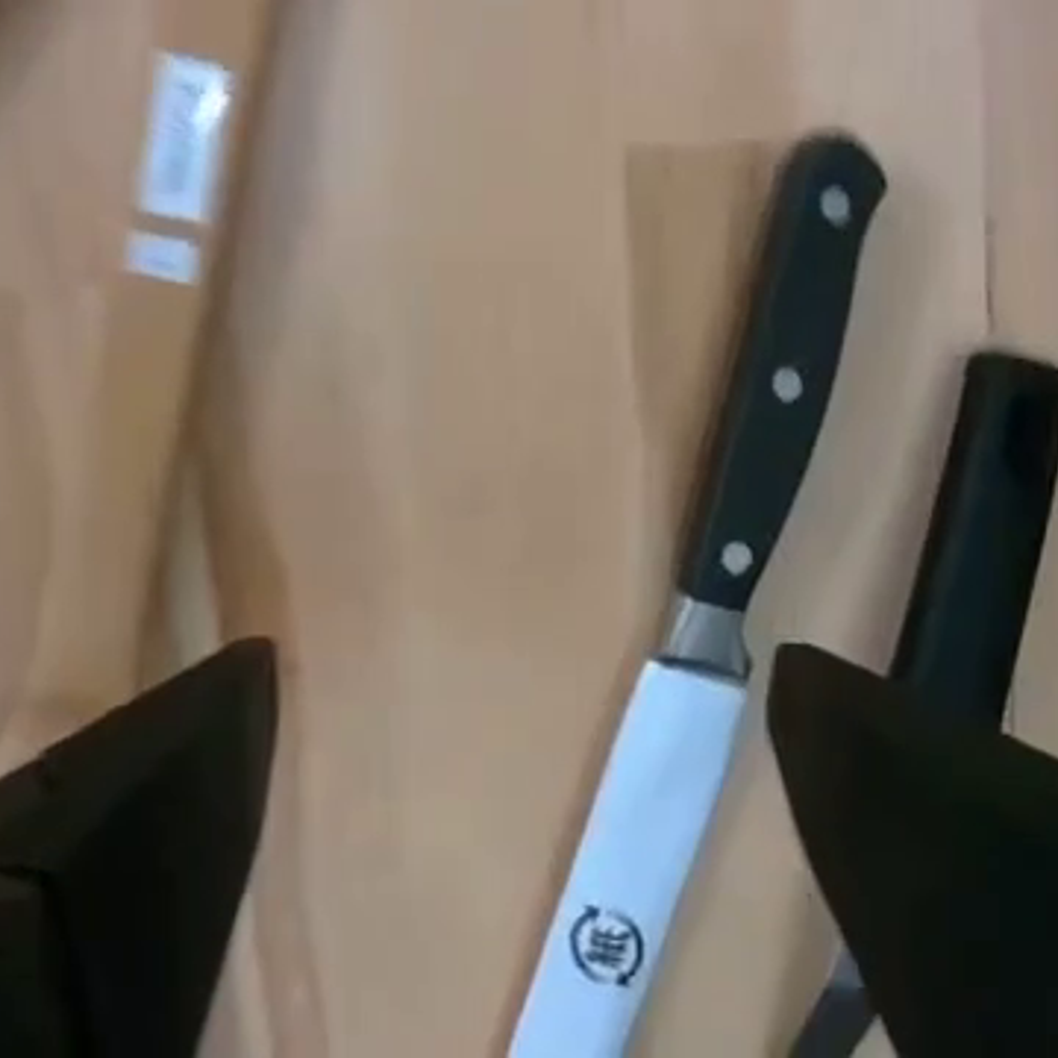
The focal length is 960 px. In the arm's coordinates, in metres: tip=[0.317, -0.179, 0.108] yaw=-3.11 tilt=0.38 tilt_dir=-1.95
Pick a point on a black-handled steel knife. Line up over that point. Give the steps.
Black-handled steel knife: at (706, 636)
Where the gripper would land: (421, 624)
Gap right in the image ≈ 0.059 m
Gap up in the image ≈ -0.002 m
Image right, in the arm's axes = (cos(yaw), sin(yaw)) = (cos(-3.11), sin(-3.11)) = (-1.000, -0.032)
Image up, in the arm's axes = (-sin(yaw), cos(yaw)) = (0.032, -1.000)
Move = gap right · image right + gap up · image up = 0.059 · (-1.000, -0.032) + (-0.002) · (0.032, -1.000) = (-0.059, 0.000) m
Goal = tip + move = (0.317, -0.179) + (-0.059, 0.000) = (0.258, -0.179) m
Distance to move = √((-0.059)² + 0.000²) = 0.059 m
Lined up already (within 0.02 m)? 0.059 ≥ 0.02, so no
